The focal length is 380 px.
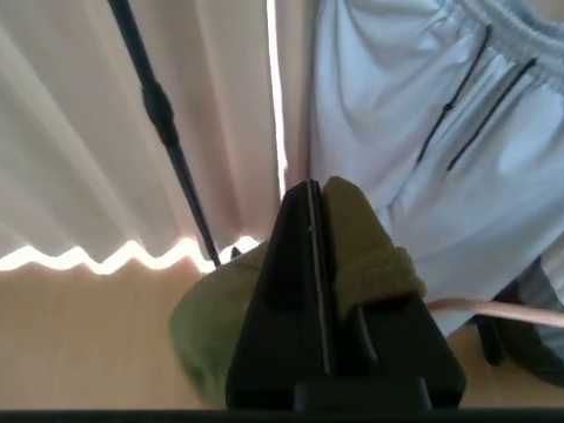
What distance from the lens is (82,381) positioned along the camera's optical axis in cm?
116.1

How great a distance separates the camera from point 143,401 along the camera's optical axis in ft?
3.686

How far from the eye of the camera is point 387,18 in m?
0.479

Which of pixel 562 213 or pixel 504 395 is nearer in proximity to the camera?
pixel 562 213

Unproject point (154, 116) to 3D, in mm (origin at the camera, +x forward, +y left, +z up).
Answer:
(515, 169, 125)

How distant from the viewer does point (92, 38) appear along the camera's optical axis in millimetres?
648

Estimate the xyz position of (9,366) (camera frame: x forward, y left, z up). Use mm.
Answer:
(1199, 835, -475)

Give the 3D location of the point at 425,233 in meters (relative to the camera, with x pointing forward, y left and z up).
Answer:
(0.613, -0.230, -0.034)

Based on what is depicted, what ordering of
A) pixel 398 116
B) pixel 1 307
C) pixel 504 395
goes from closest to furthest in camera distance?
1. pixel 398 116
2. pixel 504 395
3. pixel 1 307

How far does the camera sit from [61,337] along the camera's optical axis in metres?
1.231

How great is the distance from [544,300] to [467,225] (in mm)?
578

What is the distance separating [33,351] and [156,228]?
1.832 ft

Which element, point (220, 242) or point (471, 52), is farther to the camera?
point (220, 242)

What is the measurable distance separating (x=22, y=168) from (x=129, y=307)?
0.558m

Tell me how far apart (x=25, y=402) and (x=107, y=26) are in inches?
43.03

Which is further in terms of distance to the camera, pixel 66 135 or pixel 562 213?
pixel 66 135

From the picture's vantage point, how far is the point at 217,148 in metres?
0.920

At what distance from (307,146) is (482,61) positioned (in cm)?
46.2

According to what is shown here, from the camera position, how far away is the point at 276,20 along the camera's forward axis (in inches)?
23.06

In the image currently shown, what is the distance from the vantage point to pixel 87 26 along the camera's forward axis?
630 mm

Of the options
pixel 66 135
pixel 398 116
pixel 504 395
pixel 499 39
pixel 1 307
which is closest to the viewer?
pixel 499 39

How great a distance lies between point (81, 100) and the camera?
2.359ft

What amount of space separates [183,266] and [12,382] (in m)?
0.598
